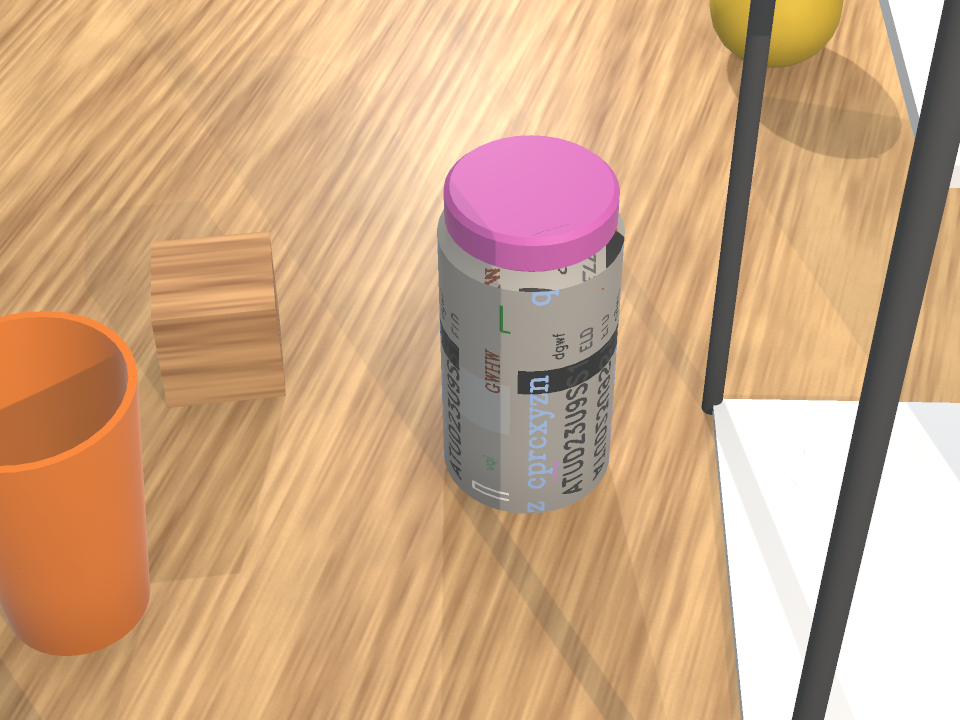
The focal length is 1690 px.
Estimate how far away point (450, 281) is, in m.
0.588
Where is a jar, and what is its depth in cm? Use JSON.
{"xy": [529, 321], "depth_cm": 58.0}
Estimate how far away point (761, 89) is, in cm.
58.5
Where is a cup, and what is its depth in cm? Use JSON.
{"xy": [73, 494], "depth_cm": 54.3}
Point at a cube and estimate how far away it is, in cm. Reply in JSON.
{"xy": [216, 319], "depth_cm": 67.0}
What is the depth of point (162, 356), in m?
0.680
